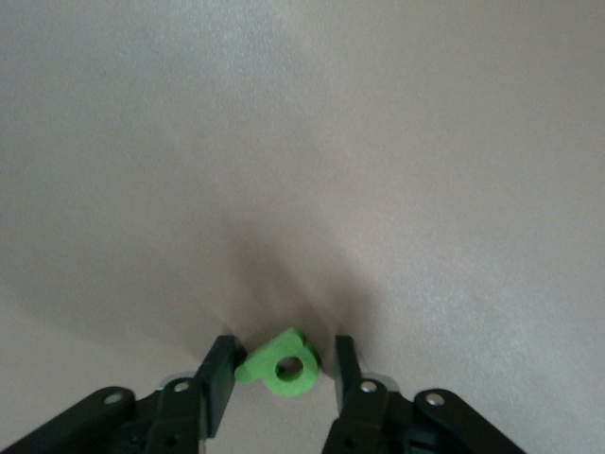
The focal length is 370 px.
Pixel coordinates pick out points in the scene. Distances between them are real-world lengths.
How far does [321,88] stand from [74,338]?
0.148 meters

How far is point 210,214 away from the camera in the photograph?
149mm

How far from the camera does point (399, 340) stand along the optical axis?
0.152 meters

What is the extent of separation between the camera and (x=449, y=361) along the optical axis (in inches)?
6.00

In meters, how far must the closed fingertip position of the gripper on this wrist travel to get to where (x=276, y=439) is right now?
0.029

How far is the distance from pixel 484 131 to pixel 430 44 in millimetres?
39

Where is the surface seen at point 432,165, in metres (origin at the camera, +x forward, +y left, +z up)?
(0.144, -0.050, 0.026)

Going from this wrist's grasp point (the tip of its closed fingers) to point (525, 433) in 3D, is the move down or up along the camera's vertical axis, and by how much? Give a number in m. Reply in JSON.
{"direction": "down", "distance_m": 0.024}

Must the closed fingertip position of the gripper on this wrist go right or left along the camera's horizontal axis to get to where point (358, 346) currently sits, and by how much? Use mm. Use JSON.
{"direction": "right", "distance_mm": 33}

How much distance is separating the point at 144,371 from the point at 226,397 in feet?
0.131

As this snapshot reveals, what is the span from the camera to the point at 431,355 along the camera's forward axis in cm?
15.2

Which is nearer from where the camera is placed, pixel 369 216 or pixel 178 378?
pixel 178 378

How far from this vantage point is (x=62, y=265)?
0.505ft

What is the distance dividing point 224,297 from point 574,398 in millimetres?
152

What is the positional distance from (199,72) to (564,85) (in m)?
0.141

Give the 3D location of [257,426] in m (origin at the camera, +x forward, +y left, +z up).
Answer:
(0.158, 0.021, -0.085)

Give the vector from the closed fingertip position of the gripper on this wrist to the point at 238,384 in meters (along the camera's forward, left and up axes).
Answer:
(-0.009, 0.018, -0.003)

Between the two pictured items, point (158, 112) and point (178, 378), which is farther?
point (158, 112)

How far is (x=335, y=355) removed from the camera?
153 millimetres

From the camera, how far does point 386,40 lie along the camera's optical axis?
140 mm

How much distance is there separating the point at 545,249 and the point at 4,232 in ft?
0.734

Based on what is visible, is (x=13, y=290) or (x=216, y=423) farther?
(x=13, y=290)

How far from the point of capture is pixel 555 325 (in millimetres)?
149

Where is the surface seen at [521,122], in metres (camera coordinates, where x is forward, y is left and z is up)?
(0.141, -0.084, 0.042)

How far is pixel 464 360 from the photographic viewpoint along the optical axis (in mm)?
152
